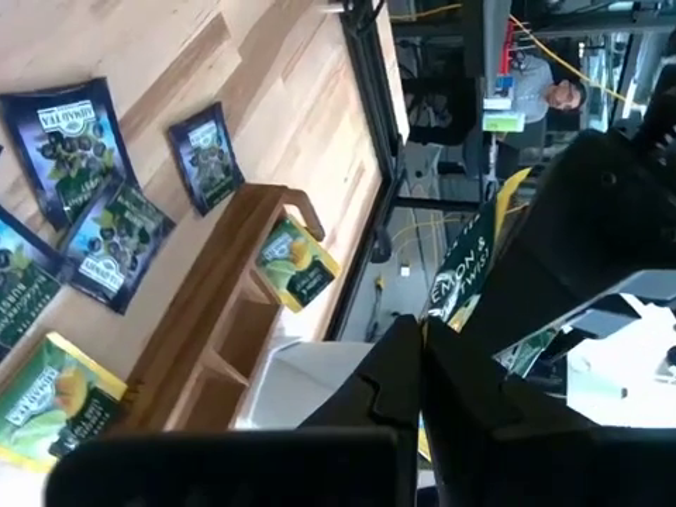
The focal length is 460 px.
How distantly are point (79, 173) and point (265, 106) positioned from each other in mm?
215

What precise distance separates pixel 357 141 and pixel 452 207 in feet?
9.798

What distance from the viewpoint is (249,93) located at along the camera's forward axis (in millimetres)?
435

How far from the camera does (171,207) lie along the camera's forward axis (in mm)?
359

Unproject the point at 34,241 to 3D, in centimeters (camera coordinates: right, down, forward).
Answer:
(-16.5, -0.7, 26.3)

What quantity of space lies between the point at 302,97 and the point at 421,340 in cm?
47.8

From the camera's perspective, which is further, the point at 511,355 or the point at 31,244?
the point at 31,244

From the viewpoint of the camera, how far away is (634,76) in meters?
3.628

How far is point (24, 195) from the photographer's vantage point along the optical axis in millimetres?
260

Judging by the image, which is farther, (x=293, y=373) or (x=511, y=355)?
(x=293, y=373)

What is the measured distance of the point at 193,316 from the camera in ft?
1.167

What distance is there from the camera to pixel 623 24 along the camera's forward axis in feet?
10.747

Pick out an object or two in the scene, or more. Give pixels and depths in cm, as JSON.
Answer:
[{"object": "yellow sachet", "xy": [296, 261], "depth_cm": 44.0}]

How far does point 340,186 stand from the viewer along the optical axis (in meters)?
0.646

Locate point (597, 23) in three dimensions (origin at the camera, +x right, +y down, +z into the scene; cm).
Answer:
(199.9, -177.8, 330.7)

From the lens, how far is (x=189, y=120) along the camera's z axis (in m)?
0.363

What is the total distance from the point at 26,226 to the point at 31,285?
3.2cm

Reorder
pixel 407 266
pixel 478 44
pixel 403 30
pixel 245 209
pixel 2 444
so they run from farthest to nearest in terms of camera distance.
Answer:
pixel 407 266
pixel 403 30
pixel 478 44
pixel 245 209
pixel 2 444
